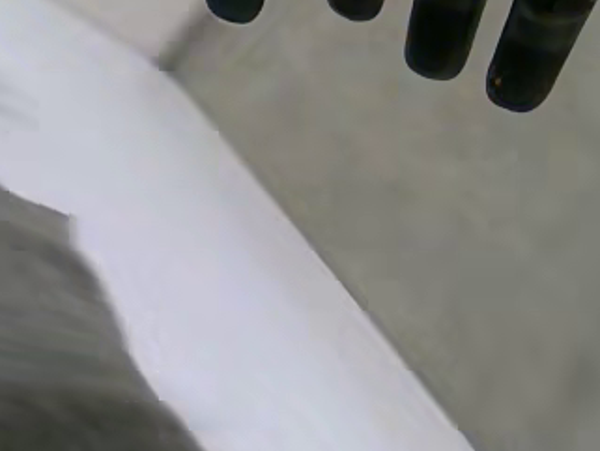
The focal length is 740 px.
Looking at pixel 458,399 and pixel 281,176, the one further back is pixel 281,176.
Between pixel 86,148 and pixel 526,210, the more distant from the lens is pixel 526,210.
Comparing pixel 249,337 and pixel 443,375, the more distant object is pixel 443,375.
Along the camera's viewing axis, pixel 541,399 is 61 cm out.
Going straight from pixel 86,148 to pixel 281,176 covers 33 cm.
